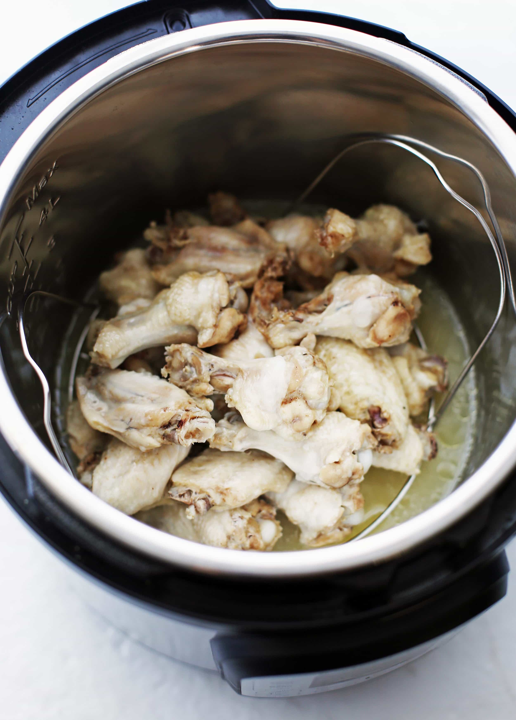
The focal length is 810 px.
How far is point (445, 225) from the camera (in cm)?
40.4
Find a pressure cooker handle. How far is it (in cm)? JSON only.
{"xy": [355, 641], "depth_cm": 28.6}
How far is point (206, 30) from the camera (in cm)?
33.2
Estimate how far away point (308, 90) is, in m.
0.370
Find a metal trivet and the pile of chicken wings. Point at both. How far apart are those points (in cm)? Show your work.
Metal trivet: pixel (350, 148), depth ≈ 39.6 cm
Pile of chicken wings: pixel (255, 374), depth ≈ 34.1 cm
Offset in the image plane ≈ 12.0 cm
Depth offset = 39.6 - 34.1 = 5.5 cm
Distance = sqrt(offset in the image plane^2 + depth offset^2) = sqrt(12.0^2 + 5.5^2) = 13.2 cm
